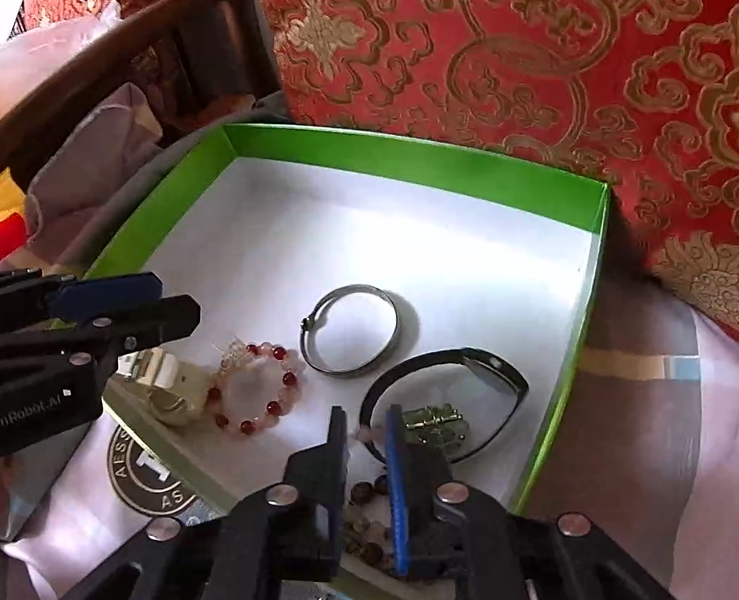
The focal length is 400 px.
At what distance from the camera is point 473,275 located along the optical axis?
228 mm

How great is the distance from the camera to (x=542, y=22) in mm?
107

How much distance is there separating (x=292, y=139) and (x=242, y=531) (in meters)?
0.244

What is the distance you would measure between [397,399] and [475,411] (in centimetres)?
4.1

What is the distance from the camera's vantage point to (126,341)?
124 millimetres

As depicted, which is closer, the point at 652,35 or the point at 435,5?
the point at 652,35

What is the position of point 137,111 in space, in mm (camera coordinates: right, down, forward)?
(-172, -143, 233)

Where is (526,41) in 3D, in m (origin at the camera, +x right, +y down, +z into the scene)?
(0.060, -0.100, 0.119)

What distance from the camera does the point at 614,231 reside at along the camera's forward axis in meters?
0.174

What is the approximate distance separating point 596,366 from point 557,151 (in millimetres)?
113

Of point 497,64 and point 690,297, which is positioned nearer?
point 497,64

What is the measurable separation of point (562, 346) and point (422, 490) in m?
0.143

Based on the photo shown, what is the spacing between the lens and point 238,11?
353 millimetres

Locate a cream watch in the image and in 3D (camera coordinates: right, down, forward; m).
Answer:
(163, 388), at (-0.103, 0.043, 0.174)

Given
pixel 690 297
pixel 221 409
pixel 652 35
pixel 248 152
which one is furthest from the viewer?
pixel 248 152

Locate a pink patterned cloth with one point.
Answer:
[728, 477]

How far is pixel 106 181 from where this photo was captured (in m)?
0.234

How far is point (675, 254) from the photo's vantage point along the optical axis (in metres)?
0.150

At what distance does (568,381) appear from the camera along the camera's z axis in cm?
11.9
